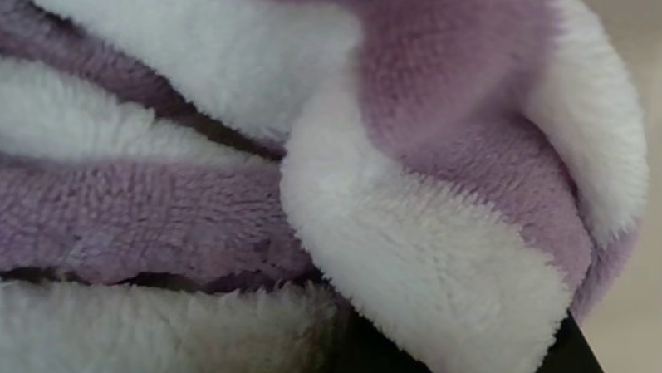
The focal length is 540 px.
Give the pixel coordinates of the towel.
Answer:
(278, 156)

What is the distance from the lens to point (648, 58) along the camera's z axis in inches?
6.22

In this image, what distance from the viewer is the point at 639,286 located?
164 mm

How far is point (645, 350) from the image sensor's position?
6.47 inches

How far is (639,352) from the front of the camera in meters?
0.17
